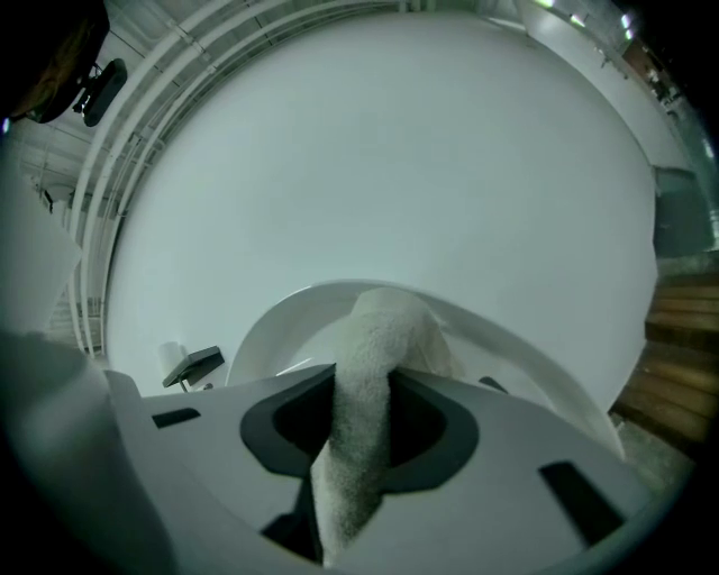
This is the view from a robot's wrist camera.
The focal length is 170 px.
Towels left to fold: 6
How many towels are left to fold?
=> 6 towels
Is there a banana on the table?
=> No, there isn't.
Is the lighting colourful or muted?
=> Muted
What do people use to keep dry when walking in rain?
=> An umbrella or raincoat
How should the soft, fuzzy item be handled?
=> Grip it firmly enough that it doesn't slip, and lower it gently.
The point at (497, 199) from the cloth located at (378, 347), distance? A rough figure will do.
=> 13 in.
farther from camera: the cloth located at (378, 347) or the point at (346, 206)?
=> The point at (346, 206).
